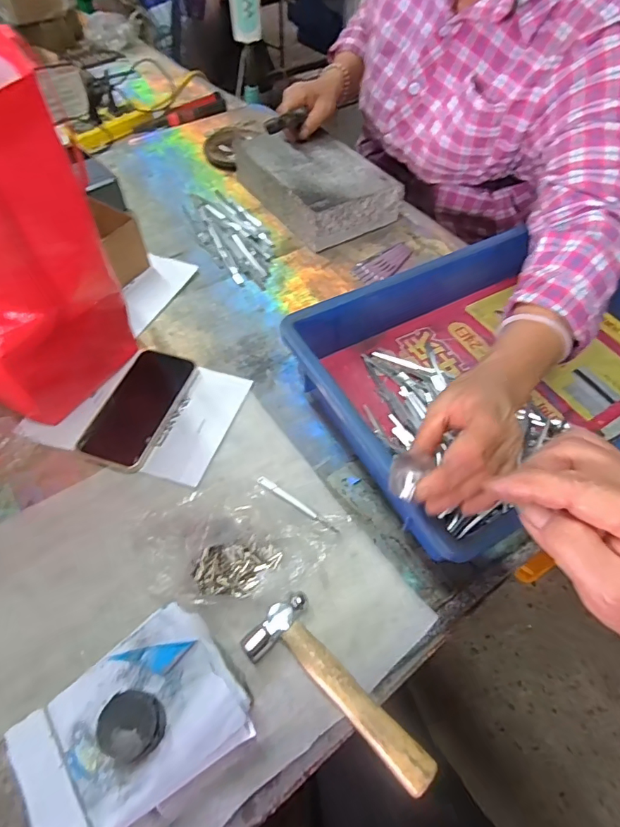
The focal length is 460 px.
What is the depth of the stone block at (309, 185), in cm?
71.2
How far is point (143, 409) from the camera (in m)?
0.50
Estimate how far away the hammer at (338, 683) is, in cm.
34.2
